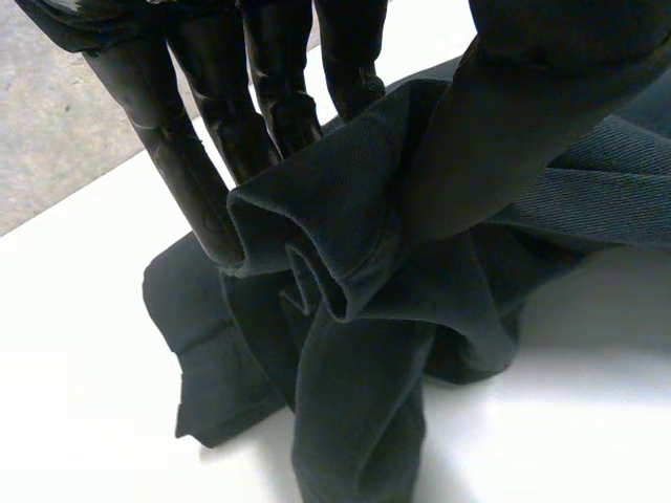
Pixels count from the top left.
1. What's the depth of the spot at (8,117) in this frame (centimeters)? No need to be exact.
54 cm
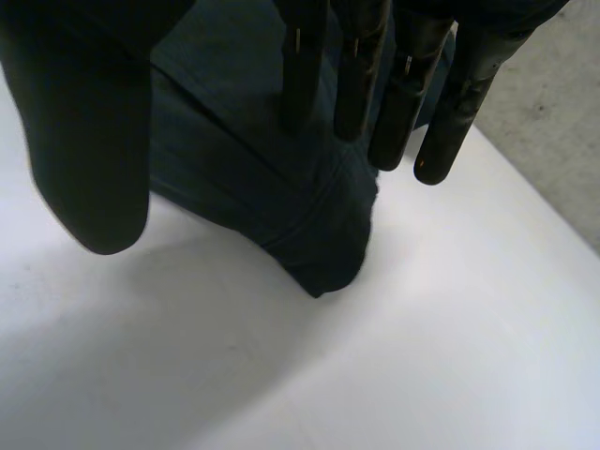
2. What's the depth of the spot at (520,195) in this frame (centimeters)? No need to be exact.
49 cm
